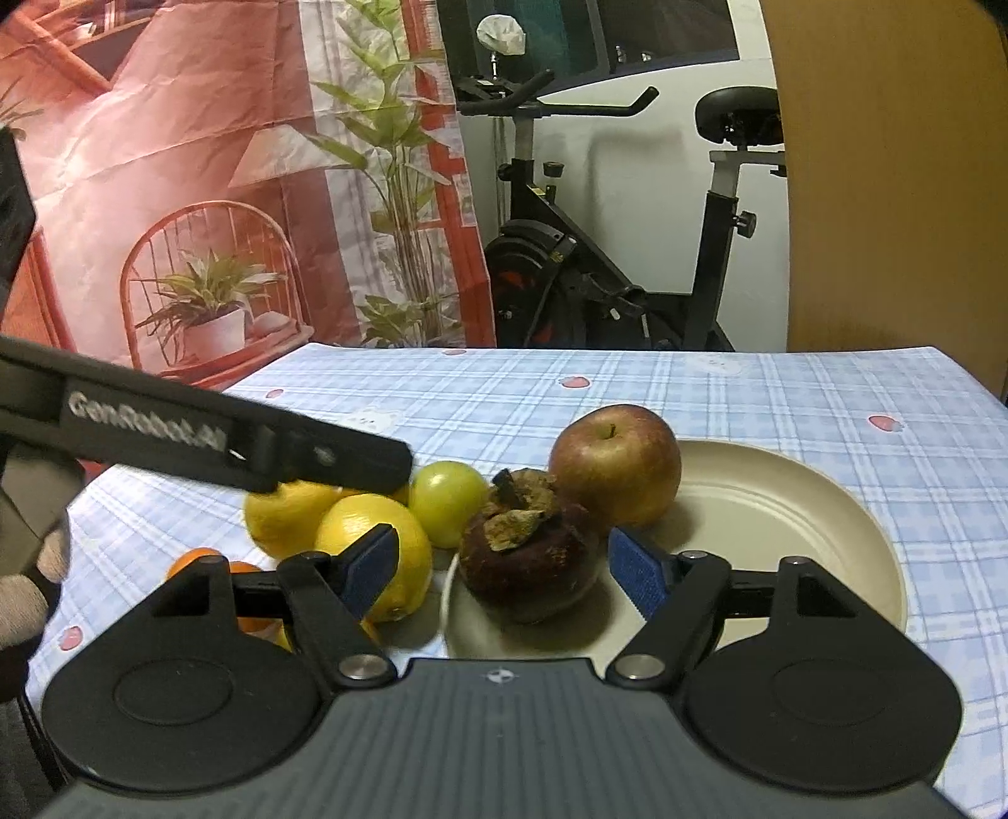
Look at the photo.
the mangosteen at (x=530, y=552) real width (centimetres):
5
nearer item, the mangosteen at (x=530, y=552) vs the red apple at (x=617, y=462):
mangosteen
the cream plate at (x=754, y=507) depth estimate (centimetres):
21
